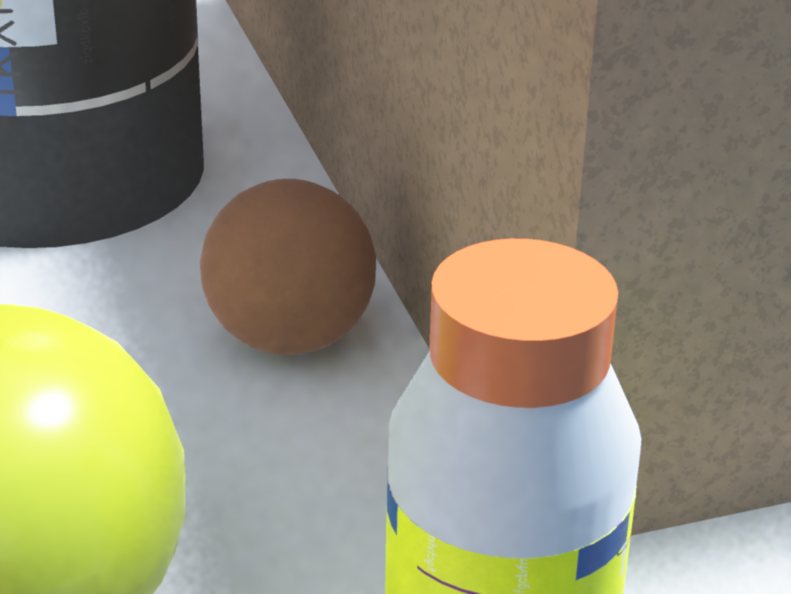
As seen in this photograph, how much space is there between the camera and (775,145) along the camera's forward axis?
1.074 ft

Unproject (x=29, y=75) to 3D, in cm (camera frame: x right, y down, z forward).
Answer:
(-9.3, -5.6, 43.8)

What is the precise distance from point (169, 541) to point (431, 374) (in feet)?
0.227

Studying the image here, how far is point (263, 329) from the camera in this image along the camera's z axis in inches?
15.96

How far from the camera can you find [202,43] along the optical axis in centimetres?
57.4

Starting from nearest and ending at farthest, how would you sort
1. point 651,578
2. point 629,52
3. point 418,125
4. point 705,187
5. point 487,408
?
point 487,408, point 629,52, point 705,187, point 651,578, point 418,125

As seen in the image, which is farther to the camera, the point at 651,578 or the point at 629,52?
the point at 651,578

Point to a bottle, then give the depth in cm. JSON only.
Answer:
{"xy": [514, 432], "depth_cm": 27.5}

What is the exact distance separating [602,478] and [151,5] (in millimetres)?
218

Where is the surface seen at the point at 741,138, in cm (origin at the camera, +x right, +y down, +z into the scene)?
(6.5, -3.0, 32.4)

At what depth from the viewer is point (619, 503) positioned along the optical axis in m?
0.287

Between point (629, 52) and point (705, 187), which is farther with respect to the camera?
point (705, 187)

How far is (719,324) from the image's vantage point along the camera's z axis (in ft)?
1.140

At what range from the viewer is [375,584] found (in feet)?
1.176

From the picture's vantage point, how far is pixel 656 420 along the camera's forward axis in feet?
1.169

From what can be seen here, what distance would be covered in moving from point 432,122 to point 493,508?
14.2 centimetres

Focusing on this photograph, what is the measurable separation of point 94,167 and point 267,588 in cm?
14.8

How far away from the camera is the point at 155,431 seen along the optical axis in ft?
1.046
